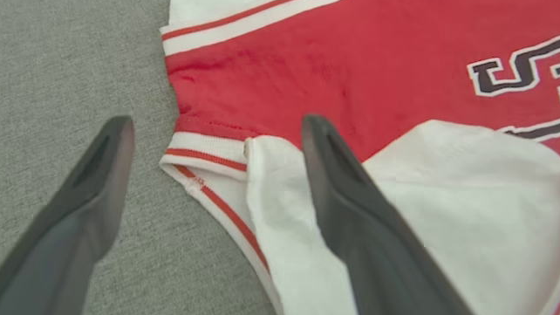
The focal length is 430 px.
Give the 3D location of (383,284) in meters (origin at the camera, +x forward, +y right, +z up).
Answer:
(0.072, 0.015, -0.019)

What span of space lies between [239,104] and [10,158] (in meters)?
0.12

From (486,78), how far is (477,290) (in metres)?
0.11

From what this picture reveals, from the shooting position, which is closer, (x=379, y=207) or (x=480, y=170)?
(x=379, y=207)

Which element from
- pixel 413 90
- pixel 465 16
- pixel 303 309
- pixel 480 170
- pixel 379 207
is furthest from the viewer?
pixel 465 16

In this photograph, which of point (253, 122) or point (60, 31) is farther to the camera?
point (60, 31)

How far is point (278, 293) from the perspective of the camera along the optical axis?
0.16m

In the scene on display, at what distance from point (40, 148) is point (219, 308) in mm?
114

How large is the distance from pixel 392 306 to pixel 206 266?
0.12 m

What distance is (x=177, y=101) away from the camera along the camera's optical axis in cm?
20.2

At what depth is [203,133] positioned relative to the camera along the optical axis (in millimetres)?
194

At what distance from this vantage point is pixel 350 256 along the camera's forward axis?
0.08m

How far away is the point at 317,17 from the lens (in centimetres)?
23.1

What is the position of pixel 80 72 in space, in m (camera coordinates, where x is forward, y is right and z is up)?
(0.218, -0.110, 0.046)

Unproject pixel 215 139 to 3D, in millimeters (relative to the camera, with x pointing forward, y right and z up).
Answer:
(193, -29, 8)

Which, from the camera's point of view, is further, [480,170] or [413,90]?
[413,90]

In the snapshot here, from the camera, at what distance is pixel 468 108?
21.8 centimetres

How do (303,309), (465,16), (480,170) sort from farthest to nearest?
(465,16) > (480,170) > (303,309)

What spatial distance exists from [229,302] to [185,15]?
0.14 m

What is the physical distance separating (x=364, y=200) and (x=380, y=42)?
0.17 meters

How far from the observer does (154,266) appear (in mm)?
176

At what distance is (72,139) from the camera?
19.8 cm

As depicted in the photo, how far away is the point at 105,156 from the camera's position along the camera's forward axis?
0.08 metres
